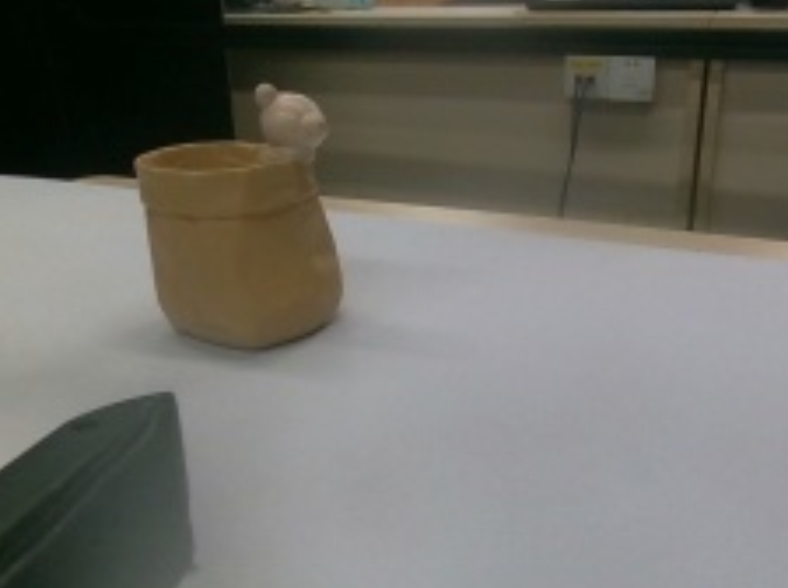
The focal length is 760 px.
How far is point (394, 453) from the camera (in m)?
0.261
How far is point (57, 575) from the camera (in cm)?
6.2
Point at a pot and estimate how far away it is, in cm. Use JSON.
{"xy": [236, 236], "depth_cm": 31.2}
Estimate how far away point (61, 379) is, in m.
0.315
